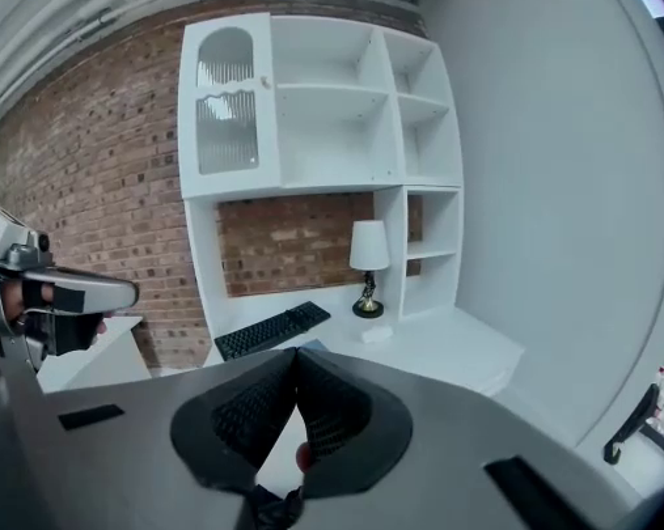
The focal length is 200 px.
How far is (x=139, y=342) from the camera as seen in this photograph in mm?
788

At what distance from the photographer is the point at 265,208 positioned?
2.686 feet

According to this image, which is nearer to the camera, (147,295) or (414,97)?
(414,97)

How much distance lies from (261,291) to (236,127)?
704 mm

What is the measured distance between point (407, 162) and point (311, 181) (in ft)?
1.832

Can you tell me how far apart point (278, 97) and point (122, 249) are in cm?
101.1

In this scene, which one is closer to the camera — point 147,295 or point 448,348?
point 448,348

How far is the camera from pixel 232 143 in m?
0.458

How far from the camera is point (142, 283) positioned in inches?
28.79

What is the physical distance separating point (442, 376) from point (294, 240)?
0.753m

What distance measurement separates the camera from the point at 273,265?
2.932ft

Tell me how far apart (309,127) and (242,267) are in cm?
68.9

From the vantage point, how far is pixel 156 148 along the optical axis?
60.0cm

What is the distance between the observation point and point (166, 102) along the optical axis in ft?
1.799

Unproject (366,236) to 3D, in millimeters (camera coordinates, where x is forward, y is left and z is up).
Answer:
(720, -125, 104)

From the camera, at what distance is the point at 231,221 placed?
792 millimetres

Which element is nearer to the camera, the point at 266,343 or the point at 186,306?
the point at 266,343

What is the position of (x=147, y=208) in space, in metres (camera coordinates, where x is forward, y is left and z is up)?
(0.660, 0.849, 0.257)

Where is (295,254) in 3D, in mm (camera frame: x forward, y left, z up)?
(909, 170, 48)

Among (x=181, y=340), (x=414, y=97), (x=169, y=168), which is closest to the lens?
(x=414, y=97)

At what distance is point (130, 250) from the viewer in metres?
0.676

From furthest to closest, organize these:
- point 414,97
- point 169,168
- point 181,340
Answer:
1. point 181,340
2. point 169,168
3. point 414,97

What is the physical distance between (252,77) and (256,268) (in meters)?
0.753
